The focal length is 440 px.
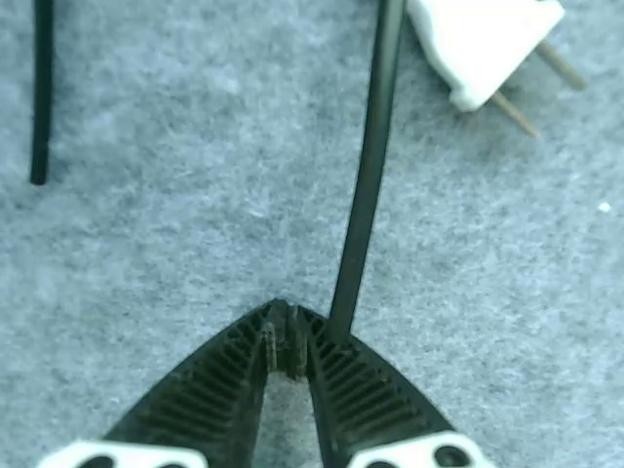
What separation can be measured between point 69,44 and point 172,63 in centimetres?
2.2

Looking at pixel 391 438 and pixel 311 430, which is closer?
pixel 391 438

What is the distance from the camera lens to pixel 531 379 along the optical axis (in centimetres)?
12.3

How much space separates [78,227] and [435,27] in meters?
0.093

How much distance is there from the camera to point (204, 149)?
0.337ft

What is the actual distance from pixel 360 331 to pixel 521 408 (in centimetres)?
5.3

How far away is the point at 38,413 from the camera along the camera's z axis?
0.414 feet

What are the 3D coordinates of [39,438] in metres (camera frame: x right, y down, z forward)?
(-0.083, 0.060, 0.129)

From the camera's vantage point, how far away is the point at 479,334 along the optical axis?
0.119 metres

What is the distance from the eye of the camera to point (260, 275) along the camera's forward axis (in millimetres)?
113

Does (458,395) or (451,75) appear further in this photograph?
(458,395)

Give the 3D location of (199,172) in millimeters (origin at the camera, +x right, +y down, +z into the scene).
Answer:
(-29, -15, 104)

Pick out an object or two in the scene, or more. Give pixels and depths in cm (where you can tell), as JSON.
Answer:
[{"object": "pronged plug", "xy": [483, 39], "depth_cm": 8.4}, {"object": "thick cable", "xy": [370, 166]}]

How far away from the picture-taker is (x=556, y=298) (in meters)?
0.116

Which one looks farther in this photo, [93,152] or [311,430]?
[311,430]

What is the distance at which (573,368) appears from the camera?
122 millimetres

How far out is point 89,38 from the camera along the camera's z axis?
0.310ft
